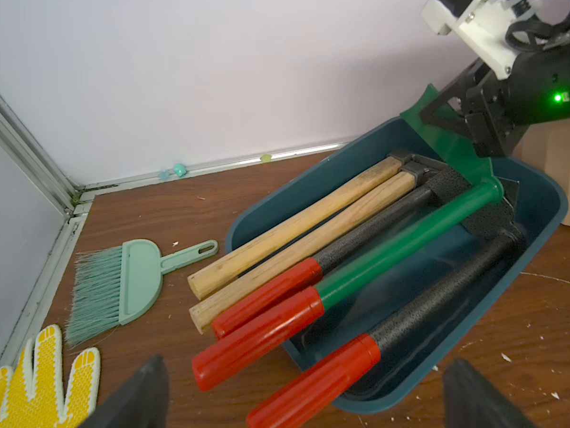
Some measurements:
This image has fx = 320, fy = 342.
The TCP, moving up or down in the tool frame to center on the red grip @ (274,420), needs to go 12.9 centimetres down.
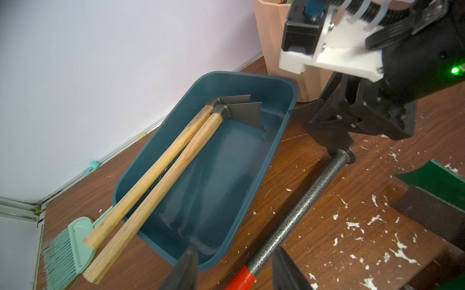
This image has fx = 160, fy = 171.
The TCP, moving up or down in the tool frame to center on the blade @ (244,113), needs to go 0.7 centimetres up.
